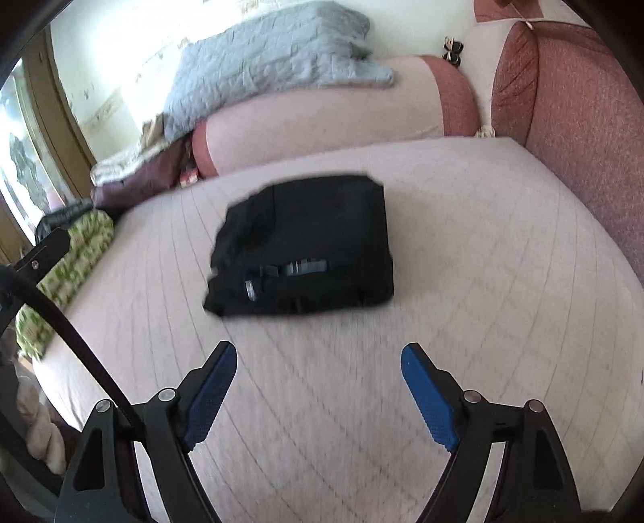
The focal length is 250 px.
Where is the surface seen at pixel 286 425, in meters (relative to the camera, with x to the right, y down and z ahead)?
(-0.024, 0.113, 0.163)

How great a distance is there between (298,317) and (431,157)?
37.9 cm

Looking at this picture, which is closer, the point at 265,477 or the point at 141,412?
the point at 141,412

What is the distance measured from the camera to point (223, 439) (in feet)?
0.530

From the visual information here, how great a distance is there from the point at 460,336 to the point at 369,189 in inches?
6.89

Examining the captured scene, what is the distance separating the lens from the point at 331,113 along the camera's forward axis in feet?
1.598

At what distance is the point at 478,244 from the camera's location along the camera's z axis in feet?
0.751

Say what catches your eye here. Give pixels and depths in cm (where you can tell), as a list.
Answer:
- pale pink quilted cushion (483, 282): 19.8 cm
- red-brown armrest (584, 133)
- black pants (306, 246): 21.1 cm
- grey-blue quilt (266, 60)
- pink bolster (322, 129): 51.7 cm

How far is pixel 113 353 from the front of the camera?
0.256m

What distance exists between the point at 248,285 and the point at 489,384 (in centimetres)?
21.4

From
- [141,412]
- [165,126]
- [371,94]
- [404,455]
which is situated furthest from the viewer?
[165,126]

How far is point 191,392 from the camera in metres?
0.071

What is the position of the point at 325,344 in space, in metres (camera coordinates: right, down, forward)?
(0.005, 0.058, 0.205)

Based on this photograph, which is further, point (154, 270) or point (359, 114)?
point (359, 114)

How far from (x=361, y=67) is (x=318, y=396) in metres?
0.600

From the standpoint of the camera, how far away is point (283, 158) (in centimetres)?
58.5

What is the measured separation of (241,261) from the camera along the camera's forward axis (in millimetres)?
225

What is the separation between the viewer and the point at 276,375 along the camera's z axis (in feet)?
0.638
